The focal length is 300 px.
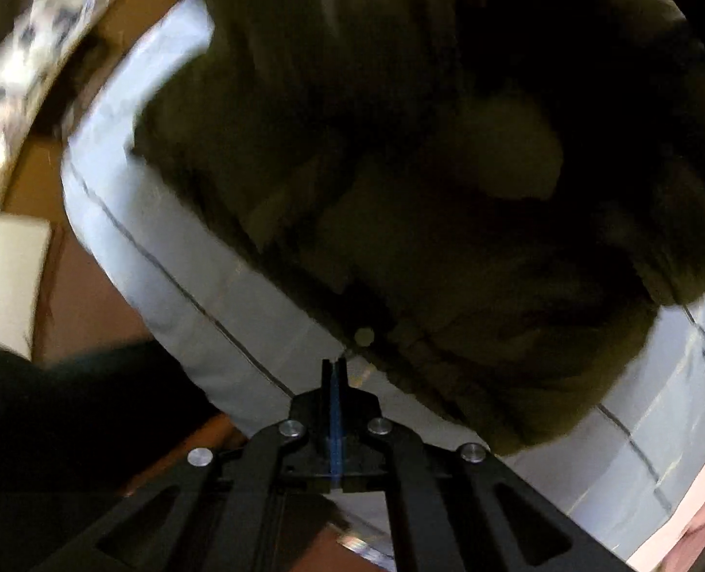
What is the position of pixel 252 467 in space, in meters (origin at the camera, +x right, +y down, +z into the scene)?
(-0.025, 0.047, 0.064)

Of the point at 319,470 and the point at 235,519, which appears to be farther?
the point at 319,470

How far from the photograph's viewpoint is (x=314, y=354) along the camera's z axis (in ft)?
0.65

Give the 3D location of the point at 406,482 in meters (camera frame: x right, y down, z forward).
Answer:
(0.013, 0.047, 0.060)

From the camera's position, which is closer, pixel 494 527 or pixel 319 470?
pixel 494 527

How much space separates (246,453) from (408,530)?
0.05m

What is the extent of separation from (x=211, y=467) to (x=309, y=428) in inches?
1.35

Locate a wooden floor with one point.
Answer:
(77, 286)

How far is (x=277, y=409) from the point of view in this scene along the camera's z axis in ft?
0.67

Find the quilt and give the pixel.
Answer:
(183, 277)

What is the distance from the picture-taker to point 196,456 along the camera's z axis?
6.5cm

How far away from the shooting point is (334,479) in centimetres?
6.9

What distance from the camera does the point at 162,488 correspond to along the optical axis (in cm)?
5.0

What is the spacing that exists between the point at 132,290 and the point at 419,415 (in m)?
0.28

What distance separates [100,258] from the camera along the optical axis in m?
0.25

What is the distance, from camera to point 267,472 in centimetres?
6.2

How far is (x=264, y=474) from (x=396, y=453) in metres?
0.04

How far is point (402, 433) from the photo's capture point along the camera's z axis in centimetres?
8.1

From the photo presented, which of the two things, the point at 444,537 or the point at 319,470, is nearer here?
the point at 444,537
